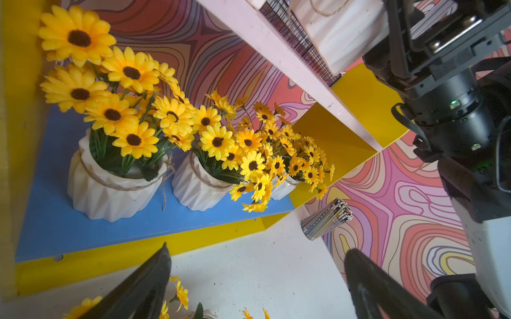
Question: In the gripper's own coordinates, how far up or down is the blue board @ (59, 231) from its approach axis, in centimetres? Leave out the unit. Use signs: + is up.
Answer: -6.2

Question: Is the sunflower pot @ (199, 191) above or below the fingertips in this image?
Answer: above

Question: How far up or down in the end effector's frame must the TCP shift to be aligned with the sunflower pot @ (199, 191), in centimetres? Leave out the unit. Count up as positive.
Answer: -7.8

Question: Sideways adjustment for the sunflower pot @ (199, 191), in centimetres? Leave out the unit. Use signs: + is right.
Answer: -8.6

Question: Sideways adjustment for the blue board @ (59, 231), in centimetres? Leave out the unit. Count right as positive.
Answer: -20.6

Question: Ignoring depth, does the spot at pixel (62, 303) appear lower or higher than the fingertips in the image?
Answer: lower

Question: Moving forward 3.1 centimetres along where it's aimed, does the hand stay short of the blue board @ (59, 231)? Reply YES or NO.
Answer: YES

